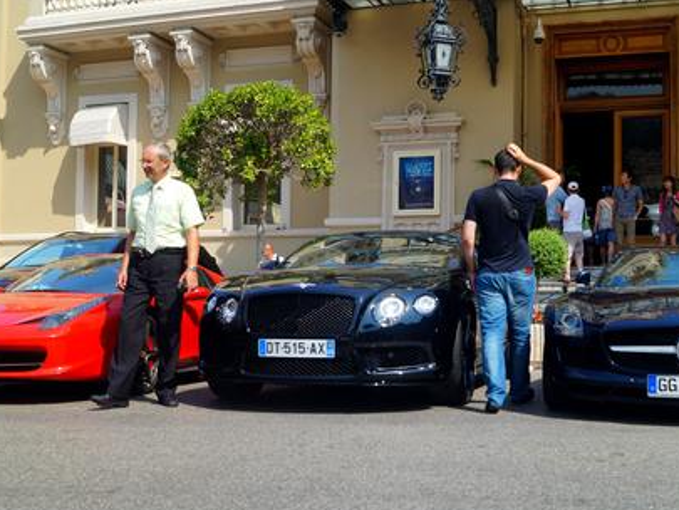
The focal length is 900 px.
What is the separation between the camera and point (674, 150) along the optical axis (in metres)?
16.1

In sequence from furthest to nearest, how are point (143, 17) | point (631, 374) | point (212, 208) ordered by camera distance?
point (143, 17), point (212, 208), point (631, 374)

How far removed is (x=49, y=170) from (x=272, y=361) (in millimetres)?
15646

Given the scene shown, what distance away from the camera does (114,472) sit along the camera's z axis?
4492 mm

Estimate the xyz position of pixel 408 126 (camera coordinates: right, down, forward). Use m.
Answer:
(1.28, -2.37, 16.71)

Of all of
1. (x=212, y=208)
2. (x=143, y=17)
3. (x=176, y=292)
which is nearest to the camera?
(x=176, y=292)

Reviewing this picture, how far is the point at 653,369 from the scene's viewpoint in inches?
221

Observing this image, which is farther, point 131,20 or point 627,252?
point 131,20

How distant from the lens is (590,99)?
1710 cm

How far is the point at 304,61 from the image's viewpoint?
58.9ft

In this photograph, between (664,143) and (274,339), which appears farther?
(664,143)

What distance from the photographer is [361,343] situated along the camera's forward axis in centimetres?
615

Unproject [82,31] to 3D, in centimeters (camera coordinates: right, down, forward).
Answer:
(-533, -466, 1938)

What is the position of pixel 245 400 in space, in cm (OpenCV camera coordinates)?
(-73, 114, 710)

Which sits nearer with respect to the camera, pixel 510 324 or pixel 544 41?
pixel 510 324

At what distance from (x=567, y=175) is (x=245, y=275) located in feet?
36.4

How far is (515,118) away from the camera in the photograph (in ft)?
53.7

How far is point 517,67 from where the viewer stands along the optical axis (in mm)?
16504

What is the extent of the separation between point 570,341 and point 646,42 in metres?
12.3

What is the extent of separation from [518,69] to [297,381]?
11744 mm

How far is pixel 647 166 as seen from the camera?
1666 centimetres

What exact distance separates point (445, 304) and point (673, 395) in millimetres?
1670

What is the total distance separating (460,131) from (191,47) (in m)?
5.86
